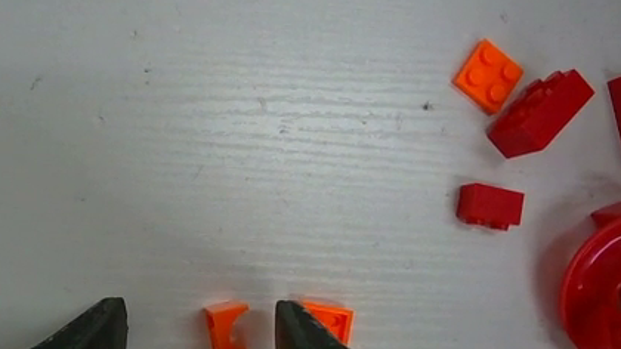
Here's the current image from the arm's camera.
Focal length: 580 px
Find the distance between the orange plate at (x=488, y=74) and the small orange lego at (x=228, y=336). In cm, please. 10.8 cm.
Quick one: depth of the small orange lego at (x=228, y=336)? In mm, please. 153 mm.
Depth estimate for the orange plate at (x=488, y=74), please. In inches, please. 6.7 in.
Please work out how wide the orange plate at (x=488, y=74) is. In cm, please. 1.7 cm.
